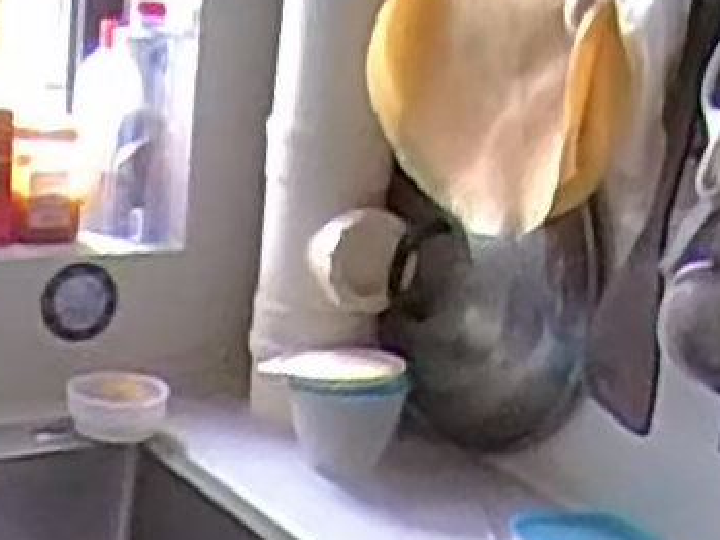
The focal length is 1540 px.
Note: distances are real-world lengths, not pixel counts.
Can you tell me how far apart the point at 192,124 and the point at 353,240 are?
0.231 meters

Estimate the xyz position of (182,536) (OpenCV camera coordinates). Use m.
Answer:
(-0.169, 0.254, 1.470)

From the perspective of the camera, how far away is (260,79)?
1.635m

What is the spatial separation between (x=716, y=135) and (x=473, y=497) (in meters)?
0.531

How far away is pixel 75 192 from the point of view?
152.8 centimetres

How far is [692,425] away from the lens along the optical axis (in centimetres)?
135.0

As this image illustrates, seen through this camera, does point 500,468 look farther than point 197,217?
No

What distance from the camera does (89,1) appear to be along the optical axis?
5.207 ft

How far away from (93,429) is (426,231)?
1.167ft

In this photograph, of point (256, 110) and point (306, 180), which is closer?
point (306, 180)

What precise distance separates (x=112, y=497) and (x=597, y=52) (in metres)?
0.623

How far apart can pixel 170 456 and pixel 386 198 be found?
1.026 feet

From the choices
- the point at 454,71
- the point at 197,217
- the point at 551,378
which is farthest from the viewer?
the point at 197,217

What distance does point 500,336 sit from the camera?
1.380 meters

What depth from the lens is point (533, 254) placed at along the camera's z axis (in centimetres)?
132.0

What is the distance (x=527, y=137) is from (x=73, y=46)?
1.913 feet

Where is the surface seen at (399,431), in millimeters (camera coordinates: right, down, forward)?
(36, 150, 1423)

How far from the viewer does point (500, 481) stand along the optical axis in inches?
56.84

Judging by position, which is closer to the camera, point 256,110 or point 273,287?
point 273,287

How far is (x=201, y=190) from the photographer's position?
1.586 metres

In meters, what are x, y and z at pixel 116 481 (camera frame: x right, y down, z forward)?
(-0.224, 0.195, 1.424)

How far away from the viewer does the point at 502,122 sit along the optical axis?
4.119 feet

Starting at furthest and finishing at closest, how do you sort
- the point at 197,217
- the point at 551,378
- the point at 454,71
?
the point at 197,217 > the point at 551,378 > the point at 454,71
